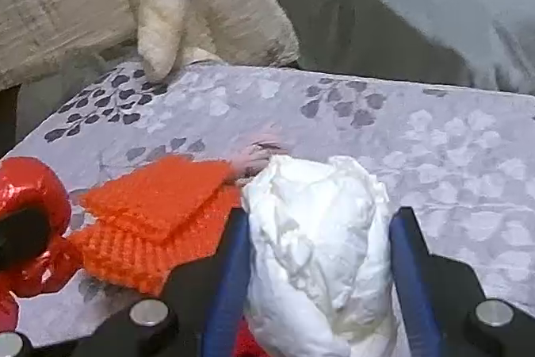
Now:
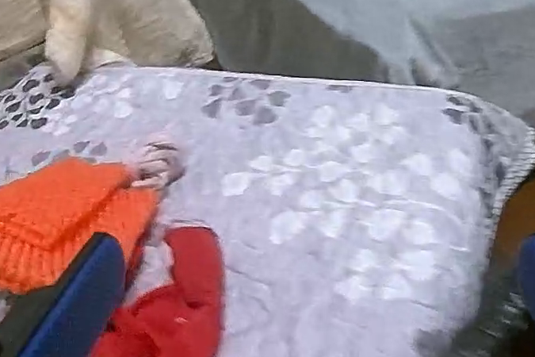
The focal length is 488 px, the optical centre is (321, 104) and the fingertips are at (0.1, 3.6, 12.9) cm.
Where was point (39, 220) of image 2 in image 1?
[151, 215]
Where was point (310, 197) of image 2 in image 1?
[411, 198]
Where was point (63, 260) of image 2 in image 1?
[177, 255]
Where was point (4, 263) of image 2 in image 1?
[118, 257]
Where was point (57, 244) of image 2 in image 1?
[169, 239]
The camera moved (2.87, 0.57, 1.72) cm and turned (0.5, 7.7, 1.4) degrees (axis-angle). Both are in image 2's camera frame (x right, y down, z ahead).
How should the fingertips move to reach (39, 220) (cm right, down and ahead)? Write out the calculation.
In image 1: (151, 215)
Lens distortion: too large to triangulate
Depth ~ 25.6 cm
Right of the camera ~ -17.3 cm
Down from the camera ~ 7.1 cm
From the fingertips = (right, down, depth) - fingertips = (-17.3, 7.1, 25.6) - (0.1, 3.6, 12.9) = (-17.4, 3.5, 12.7) cm
Between the fingers? no
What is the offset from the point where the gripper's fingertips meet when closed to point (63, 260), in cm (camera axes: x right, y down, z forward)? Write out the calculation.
In image 1: (177, 255)
Lens distortion: too large to triangulate
Depth ~ 24.6 cm
Right of the camera ~ -15.1 cm
Down from the camera ~ 9.1 cm
From the fingertips = (right, down, depth) - fingertips = (-15.1, 9.1, 24.6) - (0.1, 3.6, 12.9) = (-15.2, 5.5, 11.7) cm
Between the fingers? no
